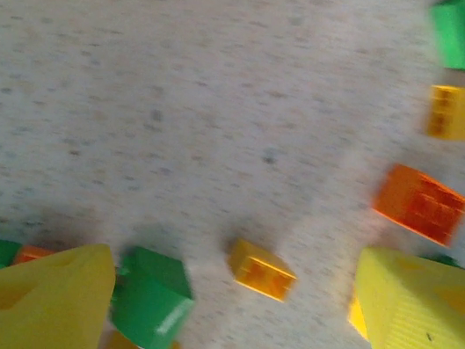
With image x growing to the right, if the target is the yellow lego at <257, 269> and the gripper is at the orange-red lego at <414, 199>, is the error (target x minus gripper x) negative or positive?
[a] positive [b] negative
b
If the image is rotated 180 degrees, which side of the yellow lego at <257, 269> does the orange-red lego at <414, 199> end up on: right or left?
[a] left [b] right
a
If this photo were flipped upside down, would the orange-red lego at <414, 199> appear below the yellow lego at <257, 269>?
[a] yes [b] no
a
